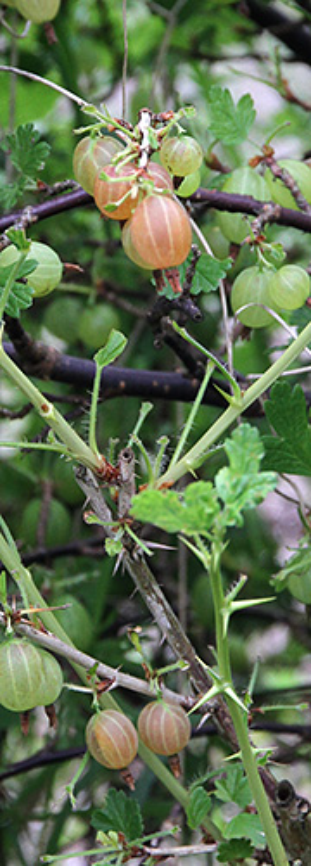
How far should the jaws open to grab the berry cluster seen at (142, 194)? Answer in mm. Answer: Maybe 35 millimeters.
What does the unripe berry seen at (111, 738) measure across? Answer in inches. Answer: 0.5 inches or so.
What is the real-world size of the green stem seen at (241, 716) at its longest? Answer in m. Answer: Around 0.079 meters, longest side.
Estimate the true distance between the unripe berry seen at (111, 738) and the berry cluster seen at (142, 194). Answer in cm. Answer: I'd say 14.3 centimeters.
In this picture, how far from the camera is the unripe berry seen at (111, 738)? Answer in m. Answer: It's roughly 0.400 meters from the lens.
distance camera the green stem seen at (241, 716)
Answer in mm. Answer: That's 351 millimeters.
